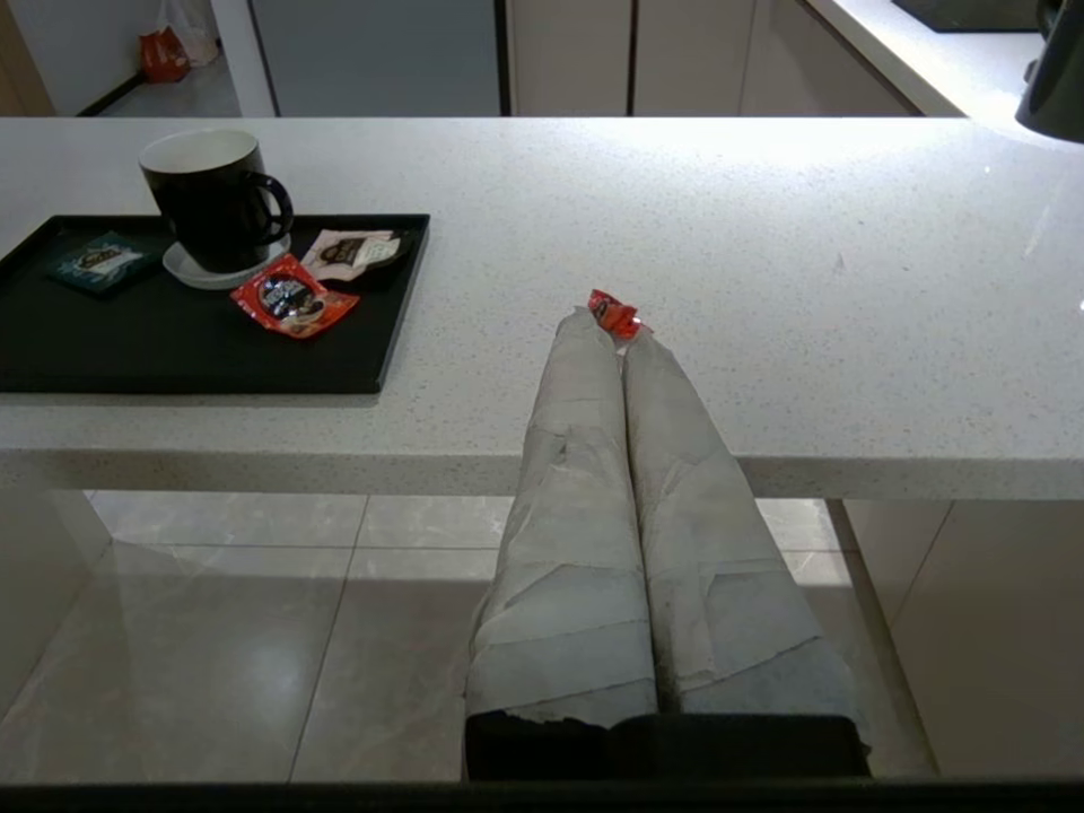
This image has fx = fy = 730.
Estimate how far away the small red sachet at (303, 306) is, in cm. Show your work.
True size: about 7.4 cm
Opposite edges: (254, 276), (332, 324)
Apparent size = sqrt((332 - 254)^2 + (324 - 276)^2) = 92 px
Distance from the camera = focal length * true size / apparent size = 730 * 7.4 / 92 = 58.7 cm
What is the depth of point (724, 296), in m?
0.59
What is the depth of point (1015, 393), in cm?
50.0
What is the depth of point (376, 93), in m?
2.02
